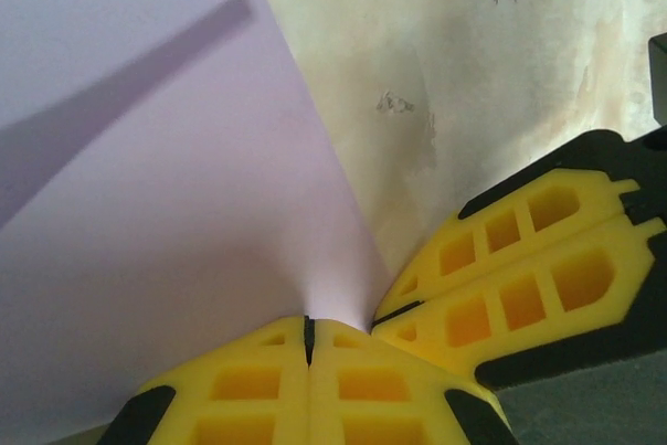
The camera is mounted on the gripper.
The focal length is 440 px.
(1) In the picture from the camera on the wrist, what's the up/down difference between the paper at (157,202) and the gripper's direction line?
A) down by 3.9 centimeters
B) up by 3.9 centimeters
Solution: B)
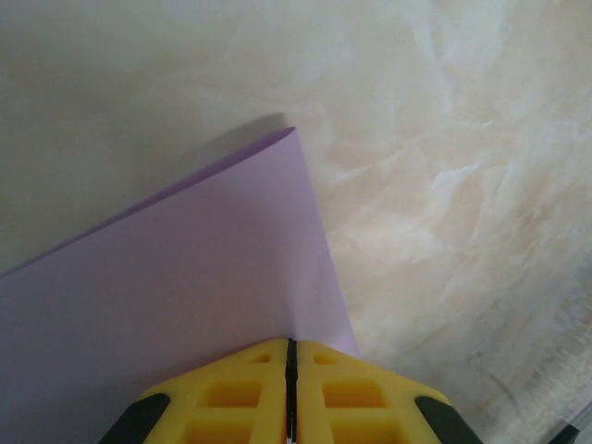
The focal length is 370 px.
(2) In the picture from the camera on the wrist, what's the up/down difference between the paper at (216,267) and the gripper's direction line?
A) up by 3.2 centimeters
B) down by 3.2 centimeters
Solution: A)
